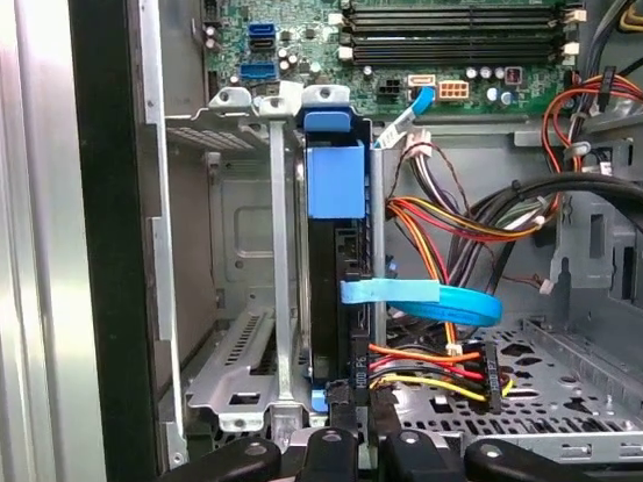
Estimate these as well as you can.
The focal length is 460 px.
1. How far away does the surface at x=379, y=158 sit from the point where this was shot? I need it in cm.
18.0 cm or so.
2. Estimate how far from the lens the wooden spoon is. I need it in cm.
I'd need a view that shows the wooden spoon, and this one doesn't.
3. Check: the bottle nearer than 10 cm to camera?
I'd need a view that shows the bottle, and this one doesn't.
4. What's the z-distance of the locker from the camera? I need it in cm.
This photo doesn't show any locker.
